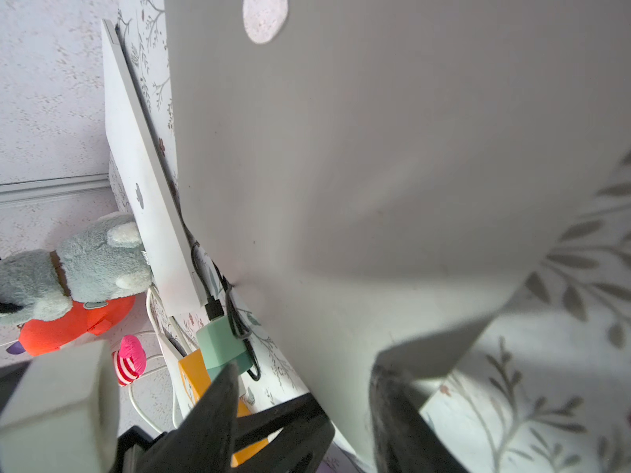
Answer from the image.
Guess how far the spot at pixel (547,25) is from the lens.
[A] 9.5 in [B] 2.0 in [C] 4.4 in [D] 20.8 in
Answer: B
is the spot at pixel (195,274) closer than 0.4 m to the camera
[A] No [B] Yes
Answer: B
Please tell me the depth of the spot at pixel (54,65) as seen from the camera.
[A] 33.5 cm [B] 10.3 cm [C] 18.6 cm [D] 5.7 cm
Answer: A
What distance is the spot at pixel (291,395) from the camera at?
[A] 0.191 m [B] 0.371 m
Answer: A
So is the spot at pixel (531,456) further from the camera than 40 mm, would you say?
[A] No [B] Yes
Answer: B
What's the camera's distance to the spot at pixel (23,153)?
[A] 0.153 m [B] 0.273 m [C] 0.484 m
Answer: C
